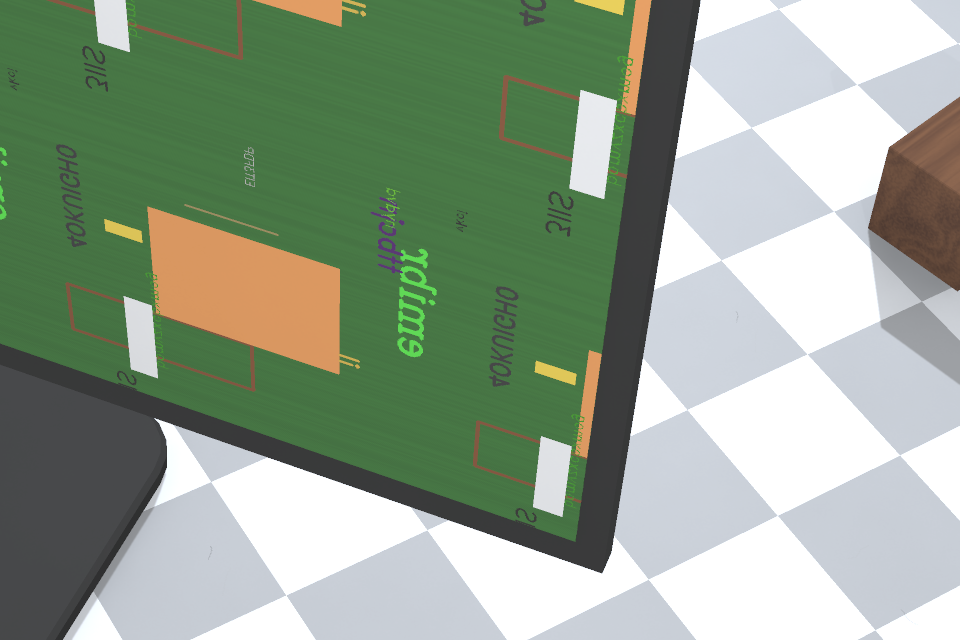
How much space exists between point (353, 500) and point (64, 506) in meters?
0.103

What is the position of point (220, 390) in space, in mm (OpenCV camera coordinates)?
(-75, 20, 641)

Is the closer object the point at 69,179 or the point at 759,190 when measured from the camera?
the point at 69,179

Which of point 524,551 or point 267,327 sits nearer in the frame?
point 267,327

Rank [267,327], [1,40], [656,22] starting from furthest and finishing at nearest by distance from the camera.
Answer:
[267,327] > [1,40] > [656,22]

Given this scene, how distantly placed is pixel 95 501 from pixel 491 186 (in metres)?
0.302

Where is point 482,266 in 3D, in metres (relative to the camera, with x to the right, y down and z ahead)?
(0.001, -0.013, 0.562)

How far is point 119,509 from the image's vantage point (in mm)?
789

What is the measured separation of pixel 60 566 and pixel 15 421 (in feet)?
0.224

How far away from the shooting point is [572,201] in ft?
1.752

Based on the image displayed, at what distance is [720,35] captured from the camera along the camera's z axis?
0.992m

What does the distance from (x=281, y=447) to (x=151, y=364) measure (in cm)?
4.5

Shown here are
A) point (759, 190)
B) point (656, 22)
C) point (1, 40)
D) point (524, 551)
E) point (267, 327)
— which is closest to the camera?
point (656, 22)

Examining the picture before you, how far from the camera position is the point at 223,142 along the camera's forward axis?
56.6cm

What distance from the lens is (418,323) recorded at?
1.926 feet

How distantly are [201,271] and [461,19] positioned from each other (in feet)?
0.442

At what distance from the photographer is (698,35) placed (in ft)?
3.253

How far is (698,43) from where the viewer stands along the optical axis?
3.241 feet

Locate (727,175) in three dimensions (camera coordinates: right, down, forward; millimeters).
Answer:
(104, -60, 933)

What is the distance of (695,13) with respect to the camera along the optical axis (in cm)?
48.7

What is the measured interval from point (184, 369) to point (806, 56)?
1.426 ft

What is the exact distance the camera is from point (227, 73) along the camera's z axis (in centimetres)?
54.8
